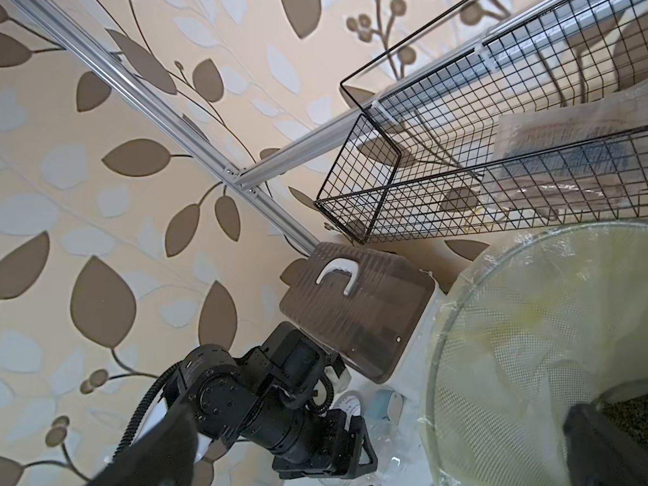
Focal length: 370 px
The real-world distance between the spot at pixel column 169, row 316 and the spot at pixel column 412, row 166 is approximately 58.8 cm.
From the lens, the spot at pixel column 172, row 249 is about 84.7 cm away.
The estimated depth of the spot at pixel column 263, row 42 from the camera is 53.0 cm.
